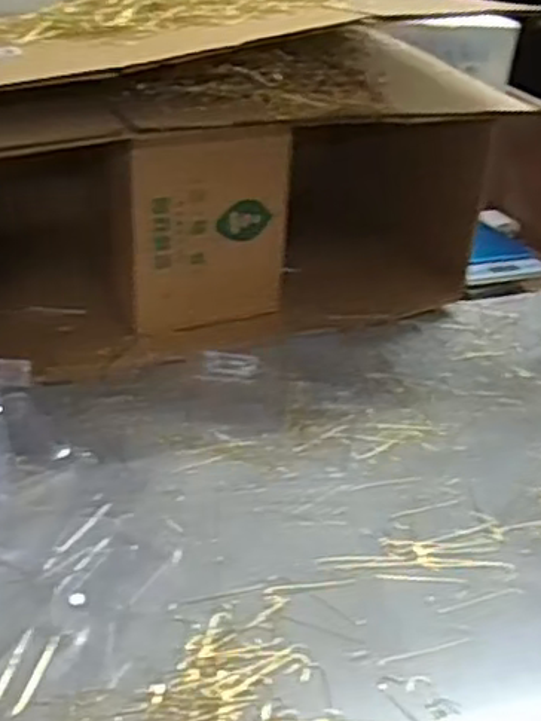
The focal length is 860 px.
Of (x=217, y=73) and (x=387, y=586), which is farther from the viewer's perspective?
(x=217, y=73)

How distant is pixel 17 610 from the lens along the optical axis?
1.667ft

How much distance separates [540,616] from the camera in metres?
0.551

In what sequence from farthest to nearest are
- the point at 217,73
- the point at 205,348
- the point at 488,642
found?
1. the point at 205,348
2. the point at 217,73
3. the point at 488,642

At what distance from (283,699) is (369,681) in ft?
0.171

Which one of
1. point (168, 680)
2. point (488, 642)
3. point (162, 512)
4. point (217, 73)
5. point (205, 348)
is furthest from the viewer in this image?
point (205, 348)

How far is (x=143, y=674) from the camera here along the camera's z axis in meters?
0.480

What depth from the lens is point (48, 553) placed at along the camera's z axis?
1.769 feet

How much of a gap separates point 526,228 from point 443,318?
0.345 m

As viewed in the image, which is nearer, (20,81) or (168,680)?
(168,680)

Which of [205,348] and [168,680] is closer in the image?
[168,680]

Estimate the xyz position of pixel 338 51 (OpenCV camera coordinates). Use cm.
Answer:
(5.4, -24.9, 68.2)

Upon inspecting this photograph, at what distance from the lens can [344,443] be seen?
0.677 metres

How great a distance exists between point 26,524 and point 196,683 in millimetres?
155

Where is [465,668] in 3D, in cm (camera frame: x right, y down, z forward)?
(11.1, 17.6, 50.7)

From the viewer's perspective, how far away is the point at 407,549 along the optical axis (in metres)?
0.583

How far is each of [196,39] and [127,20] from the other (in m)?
0.065

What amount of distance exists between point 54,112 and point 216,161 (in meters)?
0.157

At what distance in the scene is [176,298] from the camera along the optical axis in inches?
30.78

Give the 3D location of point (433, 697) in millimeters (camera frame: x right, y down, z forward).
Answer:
(89, 186, 488)

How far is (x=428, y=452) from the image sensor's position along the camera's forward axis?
2.246 feet

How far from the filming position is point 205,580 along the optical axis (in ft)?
1.782

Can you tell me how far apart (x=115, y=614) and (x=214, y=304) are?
0.359 metres
